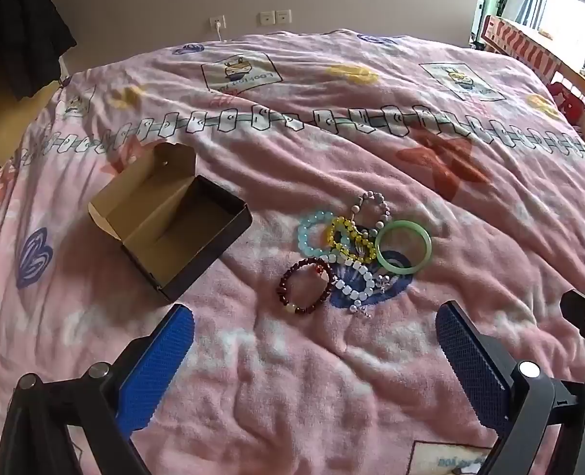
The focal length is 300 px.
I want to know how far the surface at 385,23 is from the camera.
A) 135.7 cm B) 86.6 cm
A) 135.7 cm
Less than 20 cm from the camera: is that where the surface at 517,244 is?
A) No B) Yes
A) No
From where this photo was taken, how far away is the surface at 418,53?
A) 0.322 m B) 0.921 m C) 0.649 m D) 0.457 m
C) 0.649 m
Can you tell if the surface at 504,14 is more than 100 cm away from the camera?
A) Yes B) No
A) Yes
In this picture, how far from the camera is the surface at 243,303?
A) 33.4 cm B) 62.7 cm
A) 33.4 cm
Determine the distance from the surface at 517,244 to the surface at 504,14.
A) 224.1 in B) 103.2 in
B) 103.2 in
